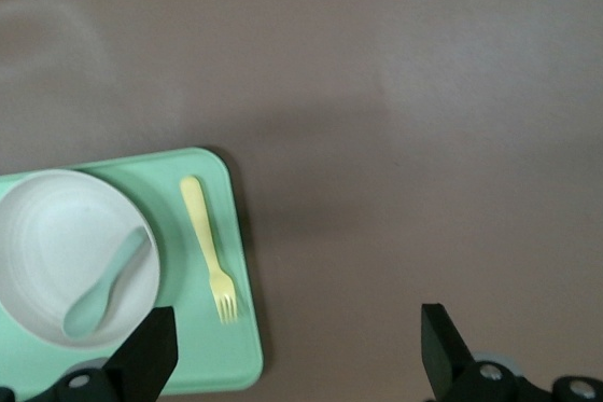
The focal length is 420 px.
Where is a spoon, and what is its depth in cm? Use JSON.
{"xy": [85, 313], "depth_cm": 46.4}
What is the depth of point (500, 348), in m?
0.423
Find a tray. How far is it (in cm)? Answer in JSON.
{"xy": [220, 356], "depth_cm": 45.6}
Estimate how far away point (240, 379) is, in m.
0.455
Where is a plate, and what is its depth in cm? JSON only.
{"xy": [55, 232], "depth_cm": 45.4}
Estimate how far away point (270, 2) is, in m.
0.402
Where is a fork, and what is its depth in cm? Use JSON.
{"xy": [222, 287], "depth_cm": 44.1}
